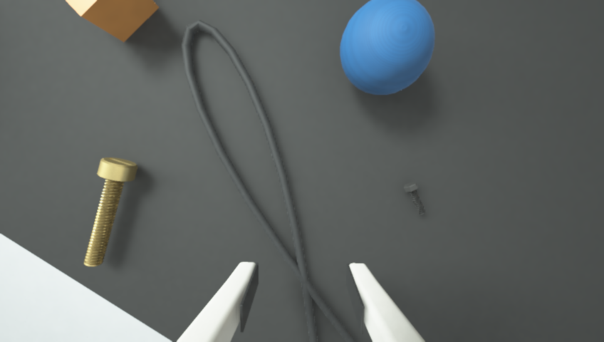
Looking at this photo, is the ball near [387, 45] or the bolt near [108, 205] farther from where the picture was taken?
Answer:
Comparing how far the ball near [387, 45] and the bolt near [108, 205] are from the camera, the farther is the bolt.
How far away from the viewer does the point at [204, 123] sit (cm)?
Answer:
The point at [204, 123] appears at a camera distance of 15.7 centimeters.
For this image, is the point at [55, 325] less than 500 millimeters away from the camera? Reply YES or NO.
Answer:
NO
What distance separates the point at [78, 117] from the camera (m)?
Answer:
Seen from the camera, the point at [78, 117] lies at a depth of 0.160 meters.
